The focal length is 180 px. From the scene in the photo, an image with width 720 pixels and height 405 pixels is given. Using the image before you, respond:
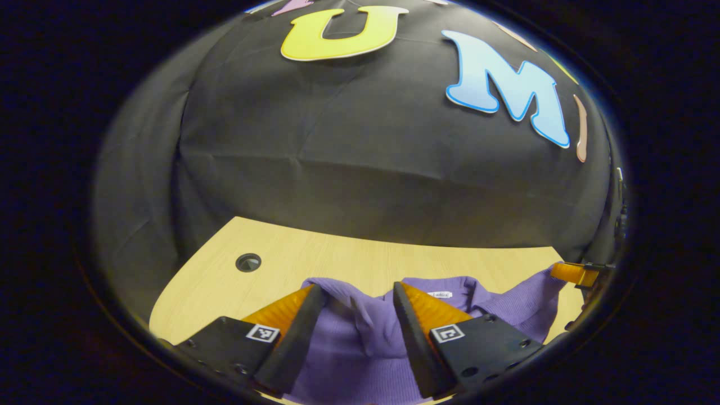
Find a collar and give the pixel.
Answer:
[460, 287]

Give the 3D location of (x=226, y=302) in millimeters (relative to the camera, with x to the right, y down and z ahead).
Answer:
(-228, 187, 200)

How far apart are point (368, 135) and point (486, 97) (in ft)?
0.839

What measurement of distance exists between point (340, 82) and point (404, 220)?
13.67 inches

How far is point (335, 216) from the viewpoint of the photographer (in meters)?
0.407

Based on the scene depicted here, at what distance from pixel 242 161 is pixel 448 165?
1.551 feet

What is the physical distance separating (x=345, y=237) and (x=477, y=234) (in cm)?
34.6

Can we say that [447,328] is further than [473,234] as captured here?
No

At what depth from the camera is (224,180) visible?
396 millimetres

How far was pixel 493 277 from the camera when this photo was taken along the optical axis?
312 mm

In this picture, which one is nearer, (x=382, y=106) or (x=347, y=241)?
(x=382, y=106)

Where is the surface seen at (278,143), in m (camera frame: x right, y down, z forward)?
(-0.173, -0.150, 0.330)

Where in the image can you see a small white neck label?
(439, 295)

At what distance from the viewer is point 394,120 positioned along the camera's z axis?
0.933ft

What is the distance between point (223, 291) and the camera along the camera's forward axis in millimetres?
219

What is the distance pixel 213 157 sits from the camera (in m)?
0.352

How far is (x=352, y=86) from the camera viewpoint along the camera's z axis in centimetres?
25.3

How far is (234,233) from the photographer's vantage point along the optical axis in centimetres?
37.3

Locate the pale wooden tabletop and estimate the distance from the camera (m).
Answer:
(337, 259), 0.355 m

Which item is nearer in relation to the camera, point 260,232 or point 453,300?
point 453,300
